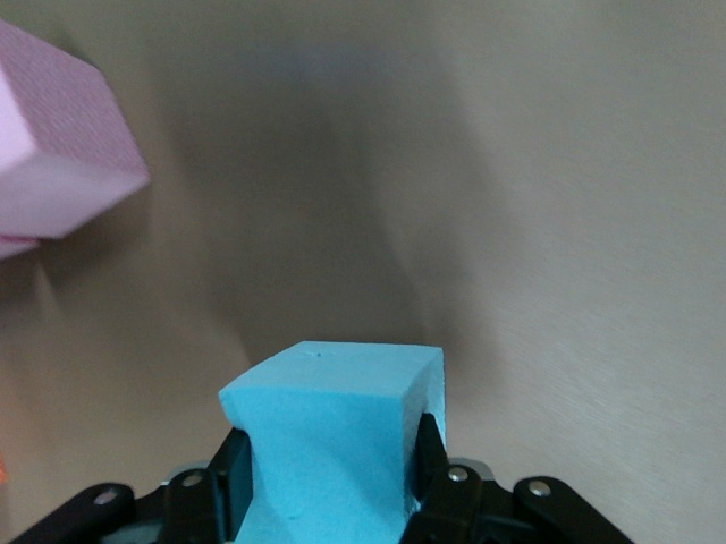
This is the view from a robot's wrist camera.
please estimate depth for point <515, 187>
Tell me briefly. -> Close to 6.9 inches.
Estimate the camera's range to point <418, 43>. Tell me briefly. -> 7.1 inches or so.
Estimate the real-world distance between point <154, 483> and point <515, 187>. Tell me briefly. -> It comes to 8.6 inches.
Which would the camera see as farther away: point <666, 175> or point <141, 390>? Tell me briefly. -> That's point <141, 390>.
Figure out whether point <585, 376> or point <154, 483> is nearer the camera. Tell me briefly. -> It's point <585, 376>.
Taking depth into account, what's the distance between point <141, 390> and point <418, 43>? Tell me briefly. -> About 8.1 inches.
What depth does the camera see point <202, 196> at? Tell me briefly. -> Approximately 8.0 inches.
